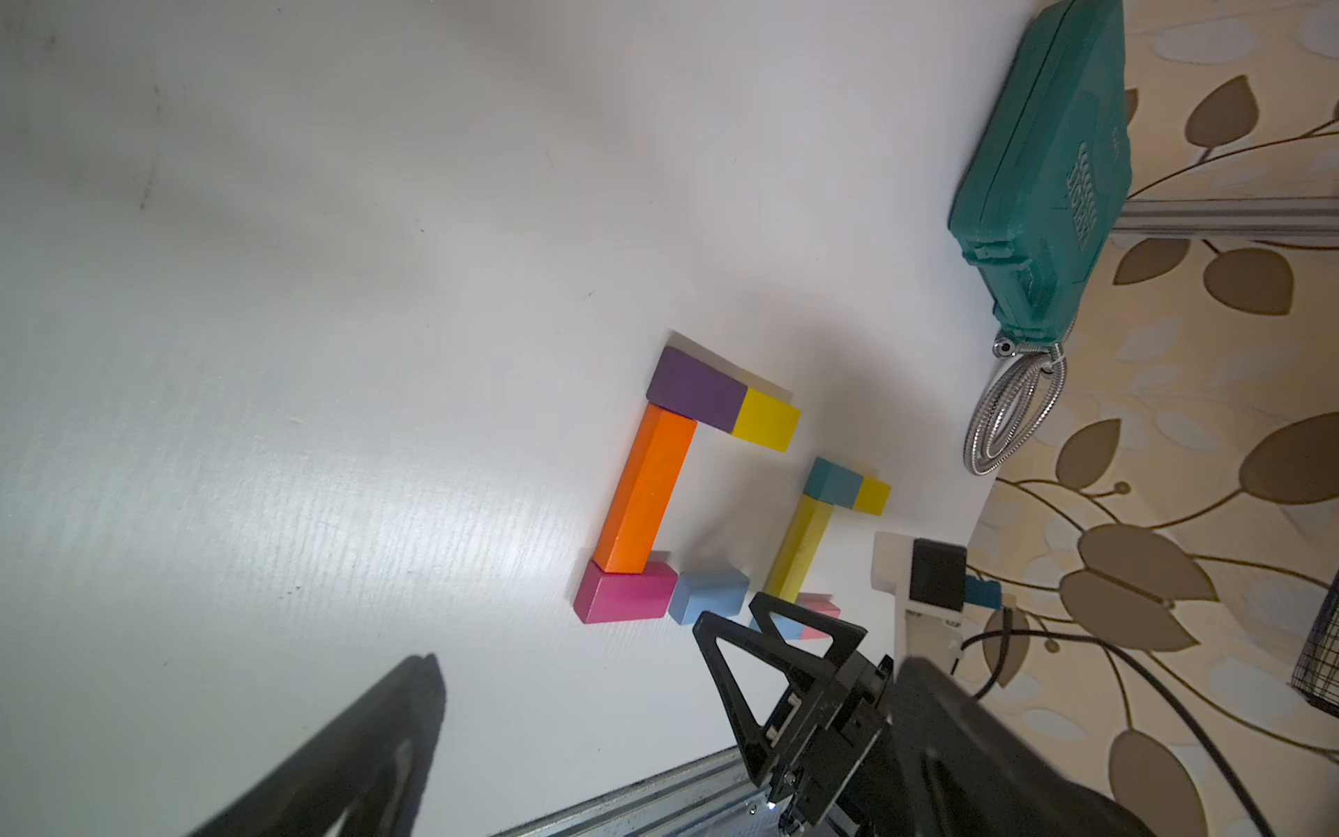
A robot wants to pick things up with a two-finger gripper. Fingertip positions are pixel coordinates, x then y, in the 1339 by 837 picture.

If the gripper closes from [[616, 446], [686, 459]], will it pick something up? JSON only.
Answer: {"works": true}

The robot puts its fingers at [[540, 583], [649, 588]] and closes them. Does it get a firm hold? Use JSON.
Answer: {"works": false, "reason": "finger_hits_object"}

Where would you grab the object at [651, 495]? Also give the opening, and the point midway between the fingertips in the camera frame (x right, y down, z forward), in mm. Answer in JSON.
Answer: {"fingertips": [[720, 452], [766, 374]], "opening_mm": 56, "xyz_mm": [48, -3, 299]}

